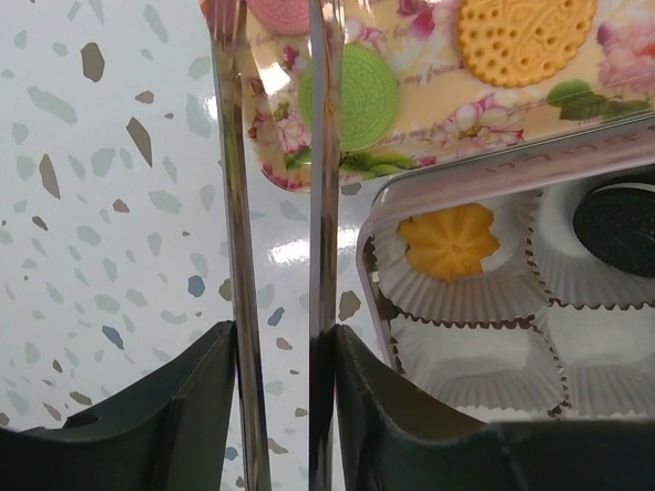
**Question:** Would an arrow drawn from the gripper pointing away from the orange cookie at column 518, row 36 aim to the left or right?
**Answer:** Left.

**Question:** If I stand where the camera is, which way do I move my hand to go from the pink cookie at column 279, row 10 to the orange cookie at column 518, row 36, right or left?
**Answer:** Right.

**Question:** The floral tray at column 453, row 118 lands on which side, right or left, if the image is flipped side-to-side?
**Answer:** Left.

